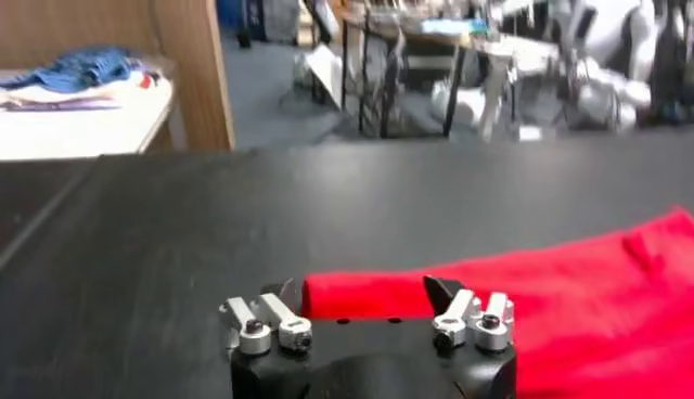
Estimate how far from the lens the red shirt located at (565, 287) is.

~33.7 centimetres

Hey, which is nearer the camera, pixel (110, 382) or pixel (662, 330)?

pixel (110, 382)

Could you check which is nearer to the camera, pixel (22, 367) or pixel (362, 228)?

pixel (22, 367)

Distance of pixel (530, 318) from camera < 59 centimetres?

yes

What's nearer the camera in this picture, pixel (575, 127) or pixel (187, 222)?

pixel (187, 222)

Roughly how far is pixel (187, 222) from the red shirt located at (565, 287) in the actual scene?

~40.6 centimetres

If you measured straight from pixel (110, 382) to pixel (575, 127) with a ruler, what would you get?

~242.3 centimetres

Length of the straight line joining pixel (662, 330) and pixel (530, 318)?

~10.9 centimetres

